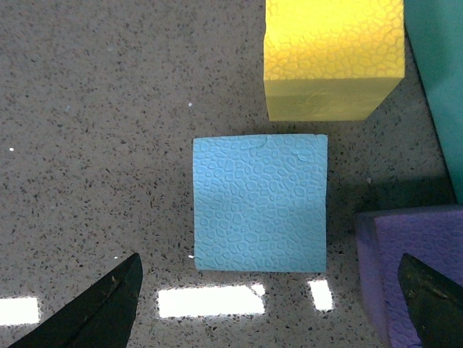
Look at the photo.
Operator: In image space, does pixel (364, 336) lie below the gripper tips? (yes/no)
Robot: Yes.
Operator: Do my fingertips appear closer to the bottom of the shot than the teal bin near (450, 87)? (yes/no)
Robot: Yes.
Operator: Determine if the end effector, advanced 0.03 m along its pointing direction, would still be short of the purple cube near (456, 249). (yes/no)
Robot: no
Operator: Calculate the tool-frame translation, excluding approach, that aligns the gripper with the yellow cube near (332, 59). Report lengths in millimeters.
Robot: You'd move 32 mm right and 53 mm up.
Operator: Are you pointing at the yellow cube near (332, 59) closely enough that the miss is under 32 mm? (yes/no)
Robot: no
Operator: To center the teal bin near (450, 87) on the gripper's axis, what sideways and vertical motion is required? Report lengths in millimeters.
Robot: The gripper should go 100 mm right and 37 mm up.
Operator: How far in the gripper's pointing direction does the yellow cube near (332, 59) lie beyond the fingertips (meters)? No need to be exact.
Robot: It's 0.07 m.
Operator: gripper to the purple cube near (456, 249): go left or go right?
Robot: Going by the photo, right.
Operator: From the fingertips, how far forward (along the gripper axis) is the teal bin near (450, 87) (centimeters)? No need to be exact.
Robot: Roughly 9 cm.
